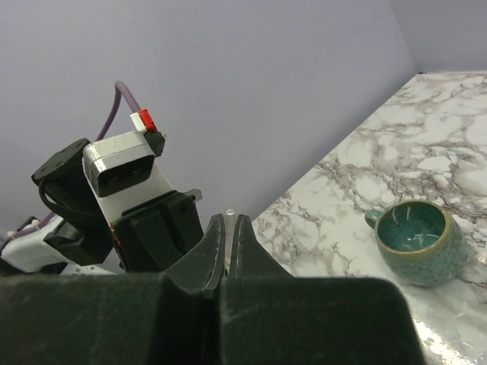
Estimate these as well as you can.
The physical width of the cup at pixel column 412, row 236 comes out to 9.7 cm.
